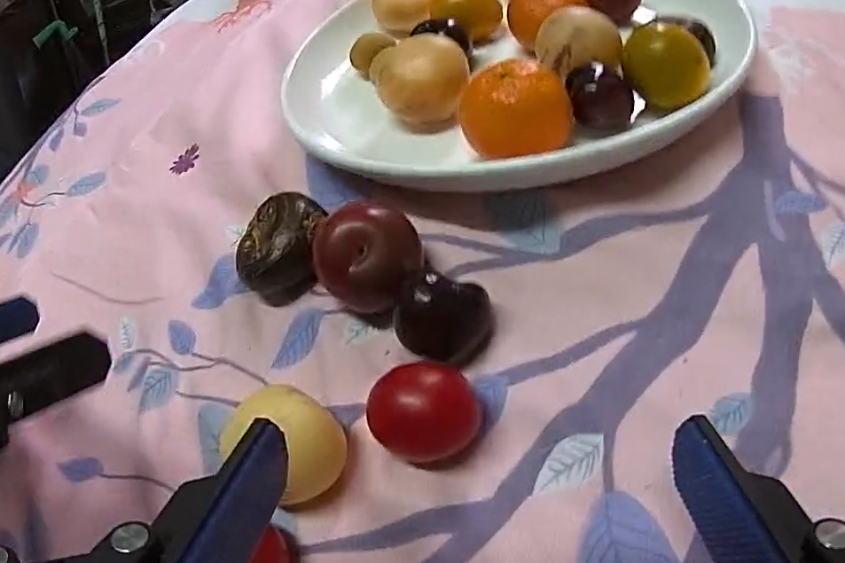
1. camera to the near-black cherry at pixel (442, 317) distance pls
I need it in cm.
about 17.0 cm
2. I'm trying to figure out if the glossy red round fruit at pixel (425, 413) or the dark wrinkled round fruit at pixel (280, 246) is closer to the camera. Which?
the glossy red round fruit
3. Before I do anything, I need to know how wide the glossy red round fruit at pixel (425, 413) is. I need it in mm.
about 32 mm
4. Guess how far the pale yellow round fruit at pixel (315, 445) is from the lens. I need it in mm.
about 141 mm
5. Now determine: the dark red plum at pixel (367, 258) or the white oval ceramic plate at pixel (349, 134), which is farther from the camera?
the white oval ceramic plate
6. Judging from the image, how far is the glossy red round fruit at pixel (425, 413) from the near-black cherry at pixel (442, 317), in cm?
about 3.4 cm
